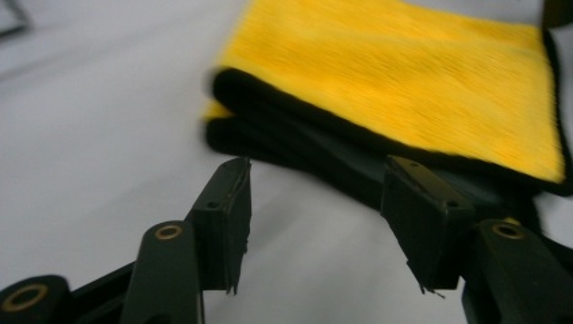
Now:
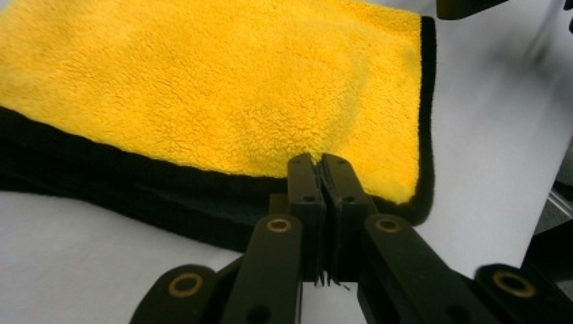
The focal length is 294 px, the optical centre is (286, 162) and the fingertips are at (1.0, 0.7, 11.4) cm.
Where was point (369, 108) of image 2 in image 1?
[510, 106]
